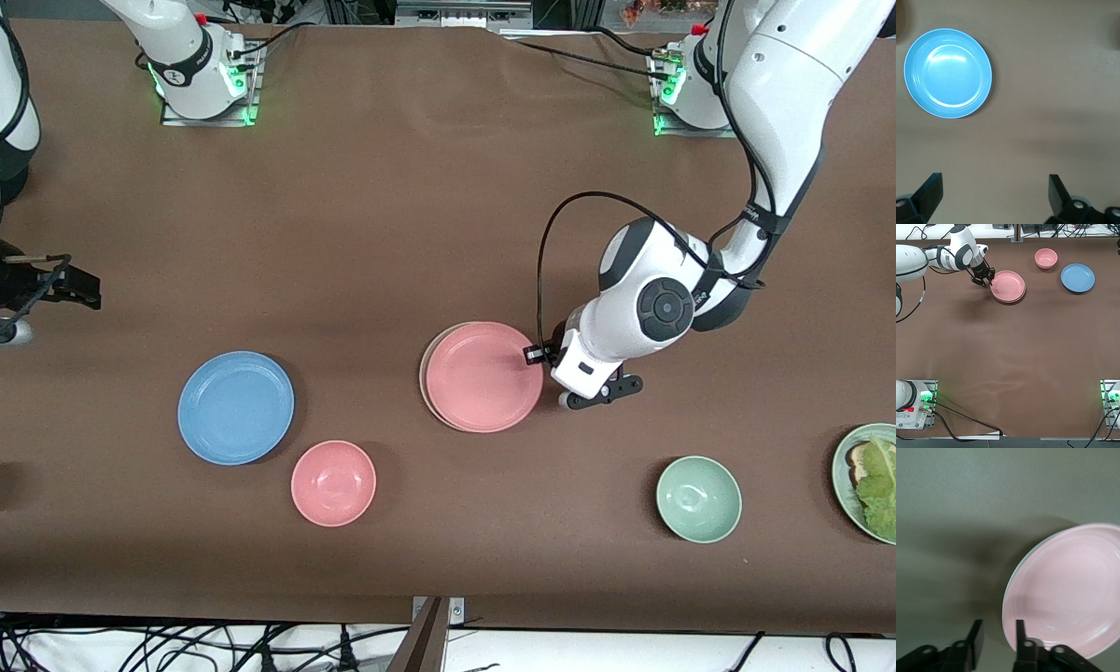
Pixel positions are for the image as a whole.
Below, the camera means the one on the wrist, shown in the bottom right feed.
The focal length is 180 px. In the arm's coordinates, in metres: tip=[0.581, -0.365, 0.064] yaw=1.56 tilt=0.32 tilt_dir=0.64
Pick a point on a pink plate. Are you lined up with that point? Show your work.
Pink plate: at (1079, 593)
Going straight down, the gripper lands at: (991, 594)
Error right in the picture ≈ 0.119 m
Error up in the picture ≈ -0.011 m
Picture right, in the arm's axes = (cos(yaw), sin(yaw)) = (cos(1.56), sin(1.56)) = (0.011, 1.000)
Picture up, in the arm's axes = (-sin(yaw), cos(yaw)) = (-1.000, 0.011)
Move = error right * picture right + error up * picture up = 0.119 * (0.011, 1.000) + (-0.011) * (-1.000, 0.011) = (0.012, 0.119) m
Target = tip + move = (0.581, -0.365) + (0.012, 0.119) = (0.593, -0.246) m
Length of the move = sqrt(0.012^2 + 0.119^2) = 0.120 m
Lined up (within 0.02 m)? 0.120 >= 0.02, so no
